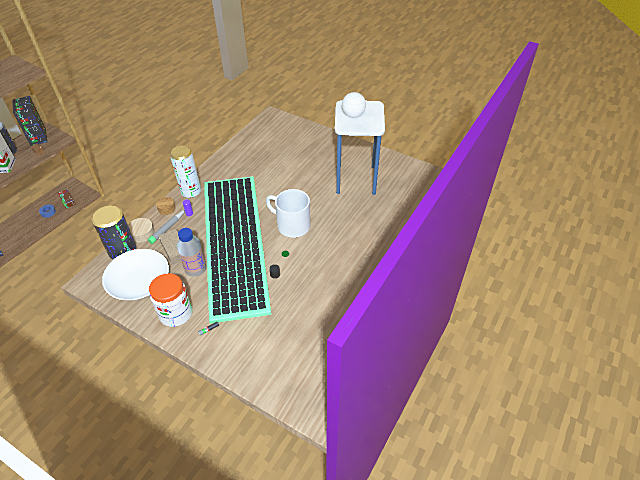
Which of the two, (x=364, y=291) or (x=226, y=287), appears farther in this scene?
(x=226, y=287)

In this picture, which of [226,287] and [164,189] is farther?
[164,189]

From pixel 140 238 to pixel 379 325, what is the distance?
2.330ft

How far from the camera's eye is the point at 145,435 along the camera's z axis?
5.327 ft

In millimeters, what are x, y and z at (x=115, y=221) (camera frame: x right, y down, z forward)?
(-443, -40, 1140)

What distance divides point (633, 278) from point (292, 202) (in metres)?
1.473

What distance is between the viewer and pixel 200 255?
1158mm

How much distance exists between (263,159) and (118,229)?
0.463 metres

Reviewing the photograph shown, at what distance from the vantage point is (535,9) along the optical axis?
3.473 metres

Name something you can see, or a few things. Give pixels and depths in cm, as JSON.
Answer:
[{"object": "cylinder", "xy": [165, 206], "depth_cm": 130.9}, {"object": "marker", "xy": [165, 227], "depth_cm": 127.1}]

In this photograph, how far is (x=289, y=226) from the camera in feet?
4.063

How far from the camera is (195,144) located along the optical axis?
101.02 inches

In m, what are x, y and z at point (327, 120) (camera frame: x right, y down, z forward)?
(0.038, -0.610, 2.686)

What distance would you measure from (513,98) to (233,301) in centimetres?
72.1

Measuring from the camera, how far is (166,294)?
3.393 ft

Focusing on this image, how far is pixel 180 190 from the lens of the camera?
1349 millimetres

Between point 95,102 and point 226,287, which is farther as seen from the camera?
point 95,102

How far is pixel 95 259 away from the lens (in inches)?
48.27
